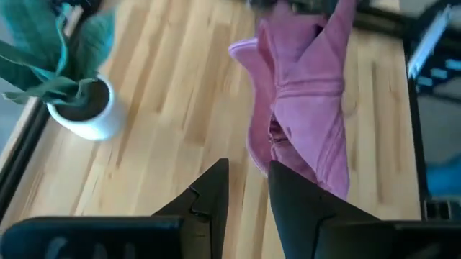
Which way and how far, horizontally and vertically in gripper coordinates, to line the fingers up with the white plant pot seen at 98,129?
Left by 22.5 centimetres / down by 6.7 centimetres
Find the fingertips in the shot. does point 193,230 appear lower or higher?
Lower
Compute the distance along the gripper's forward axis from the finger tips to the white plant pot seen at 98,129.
25.3 centimetres
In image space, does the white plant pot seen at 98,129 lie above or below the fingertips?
Above
